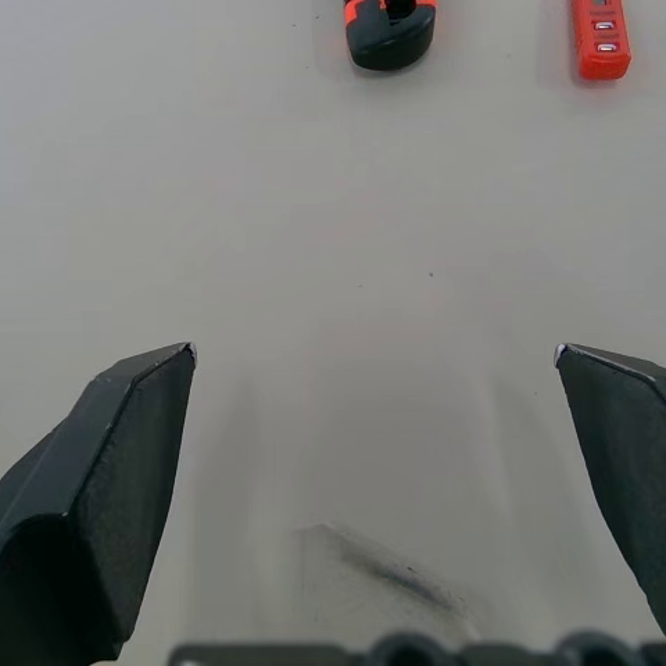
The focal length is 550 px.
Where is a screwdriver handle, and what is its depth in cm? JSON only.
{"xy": [390, 32], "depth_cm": 20.9}
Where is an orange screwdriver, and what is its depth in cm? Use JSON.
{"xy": [601, 38], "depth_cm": 20.7}
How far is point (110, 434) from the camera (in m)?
0.066
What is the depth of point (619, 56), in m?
0.203
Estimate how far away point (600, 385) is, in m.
0.087
